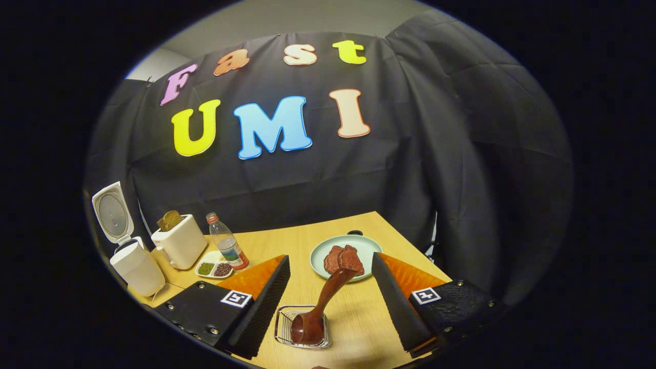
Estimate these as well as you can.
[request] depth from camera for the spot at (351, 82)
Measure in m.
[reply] Around 0.715 m.
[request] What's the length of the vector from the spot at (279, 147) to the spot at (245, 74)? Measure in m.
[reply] The distance is about 0.555 m.
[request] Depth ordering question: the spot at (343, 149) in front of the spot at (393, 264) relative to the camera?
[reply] No
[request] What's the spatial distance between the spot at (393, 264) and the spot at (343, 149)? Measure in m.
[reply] Just about 0.699 m.
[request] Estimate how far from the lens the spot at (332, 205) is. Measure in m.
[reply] I'd say 0.796 m.
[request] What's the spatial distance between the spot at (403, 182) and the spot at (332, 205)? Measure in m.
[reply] 0.382 m
